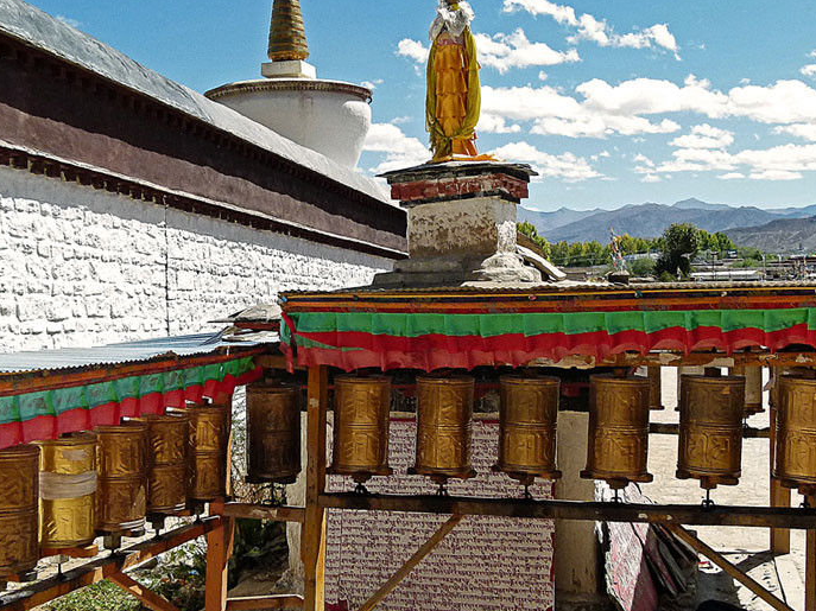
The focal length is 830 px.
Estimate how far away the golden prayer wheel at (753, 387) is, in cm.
626.6
